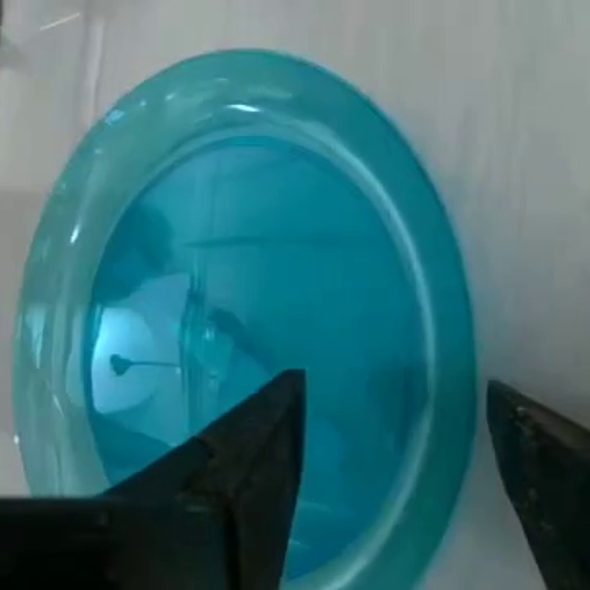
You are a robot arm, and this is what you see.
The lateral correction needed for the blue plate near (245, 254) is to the left.
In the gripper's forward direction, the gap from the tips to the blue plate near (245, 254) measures 3.2 centimetres.
